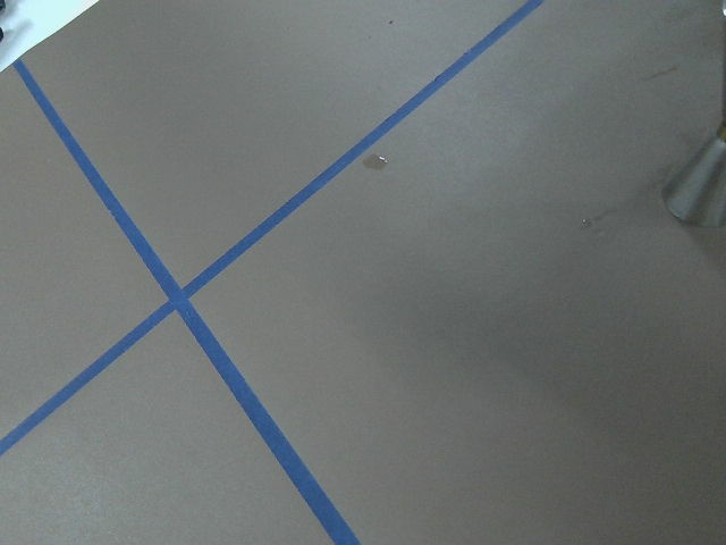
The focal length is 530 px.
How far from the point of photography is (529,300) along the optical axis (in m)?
0.286

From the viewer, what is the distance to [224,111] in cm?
42.7

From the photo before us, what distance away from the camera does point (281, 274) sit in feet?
1.107

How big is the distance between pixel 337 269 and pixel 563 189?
0.144m

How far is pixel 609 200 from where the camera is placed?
301mm

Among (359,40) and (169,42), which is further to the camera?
(169,42)

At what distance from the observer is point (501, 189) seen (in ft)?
1.063

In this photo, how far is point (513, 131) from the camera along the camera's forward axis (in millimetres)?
342

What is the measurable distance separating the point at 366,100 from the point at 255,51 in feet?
0.424

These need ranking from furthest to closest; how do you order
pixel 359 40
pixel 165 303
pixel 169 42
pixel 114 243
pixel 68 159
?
pixel 169 42, pixel 68 159, pixel 359 40, pixel 114 243, pixel 165 303

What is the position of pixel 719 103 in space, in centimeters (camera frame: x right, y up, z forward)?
(21.1, 10.2, 31.1)

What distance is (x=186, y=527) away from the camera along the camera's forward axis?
27.8 centimetres

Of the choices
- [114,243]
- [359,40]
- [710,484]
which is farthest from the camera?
[359,40]

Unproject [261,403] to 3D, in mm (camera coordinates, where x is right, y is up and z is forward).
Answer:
(-58, -73, 300)

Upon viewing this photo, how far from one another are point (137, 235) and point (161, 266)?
39 millimetres

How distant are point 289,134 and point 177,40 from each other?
19.1 centimetres

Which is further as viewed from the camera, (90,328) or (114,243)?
(114,243)

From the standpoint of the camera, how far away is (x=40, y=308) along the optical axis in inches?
14.94

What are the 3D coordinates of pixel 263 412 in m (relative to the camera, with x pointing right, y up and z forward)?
(-0.056, -0.077, 0.297)

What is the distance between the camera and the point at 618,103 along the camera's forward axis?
13.00 inches

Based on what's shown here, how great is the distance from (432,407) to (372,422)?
0.108 ft

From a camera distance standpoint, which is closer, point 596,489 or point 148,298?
point 596,489

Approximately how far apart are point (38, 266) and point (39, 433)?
5.31 inches
